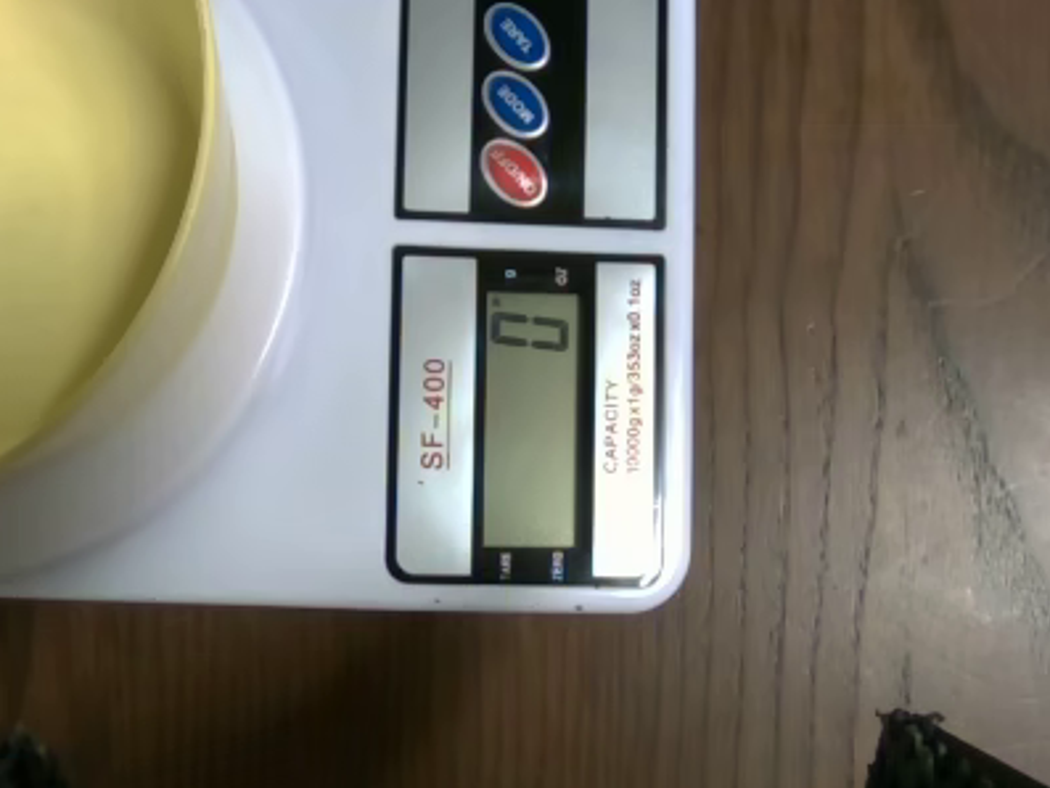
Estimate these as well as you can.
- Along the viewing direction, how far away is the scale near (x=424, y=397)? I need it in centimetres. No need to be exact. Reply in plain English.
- Around 17 centimeters.
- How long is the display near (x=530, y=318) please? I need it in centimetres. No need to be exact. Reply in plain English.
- close to 5 centimeters
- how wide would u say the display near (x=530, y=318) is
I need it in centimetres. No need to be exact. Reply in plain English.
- Best guess: 2 centimeters.
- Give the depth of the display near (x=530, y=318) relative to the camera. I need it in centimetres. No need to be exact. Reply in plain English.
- About 18 centimeters from the camera.
